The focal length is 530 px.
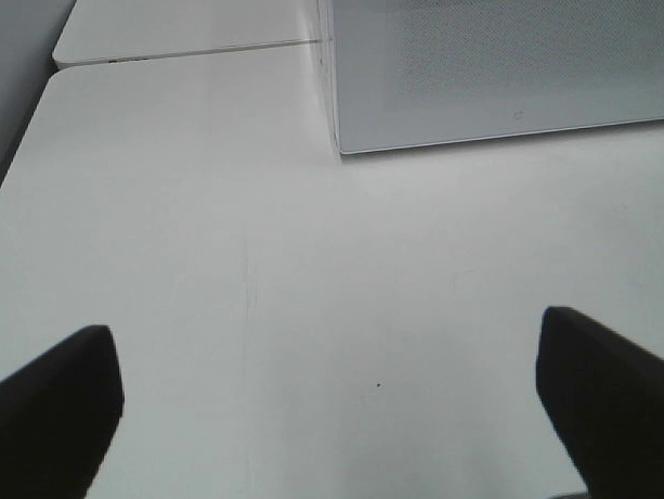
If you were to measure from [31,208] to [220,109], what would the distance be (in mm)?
219

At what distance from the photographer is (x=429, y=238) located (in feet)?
1.532

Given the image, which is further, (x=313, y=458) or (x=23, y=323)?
(x=23, y=323)

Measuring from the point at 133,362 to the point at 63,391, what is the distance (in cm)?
33.2

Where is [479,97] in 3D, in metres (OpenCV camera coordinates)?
(0.135, -0.140, 0.486)

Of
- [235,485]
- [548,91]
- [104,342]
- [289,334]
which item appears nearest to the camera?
[104,342]

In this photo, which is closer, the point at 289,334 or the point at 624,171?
the point at 289,334

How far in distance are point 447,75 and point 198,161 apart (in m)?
0.262

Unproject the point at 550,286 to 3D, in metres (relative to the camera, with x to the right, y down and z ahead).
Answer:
(0.173, 0.029, 0.428)

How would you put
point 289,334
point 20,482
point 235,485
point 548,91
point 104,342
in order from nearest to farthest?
point 20,482
point 104,342
point 235,485
point 289,334
point 548,91

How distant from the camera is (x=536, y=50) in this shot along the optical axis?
45.5 cm

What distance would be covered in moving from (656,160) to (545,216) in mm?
136

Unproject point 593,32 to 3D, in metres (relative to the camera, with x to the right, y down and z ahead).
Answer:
(0.220, -0.183, 0.446)

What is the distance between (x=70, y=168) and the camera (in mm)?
555

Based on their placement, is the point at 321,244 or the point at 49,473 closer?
the point at 49,473

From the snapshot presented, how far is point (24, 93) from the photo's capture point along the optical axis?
0.647 meters

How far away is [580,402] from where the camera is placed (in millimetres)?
107

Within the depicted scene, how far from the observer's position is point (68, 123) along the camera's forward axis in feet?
1.981

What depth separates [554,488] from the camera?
0.339m

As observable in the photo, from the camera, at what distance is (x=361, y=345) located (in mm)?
407

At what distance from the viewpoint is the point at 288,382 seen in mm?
392

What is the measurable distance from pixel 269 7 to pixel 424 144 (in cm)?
37.3

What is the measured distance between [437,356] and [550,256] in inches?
5.36
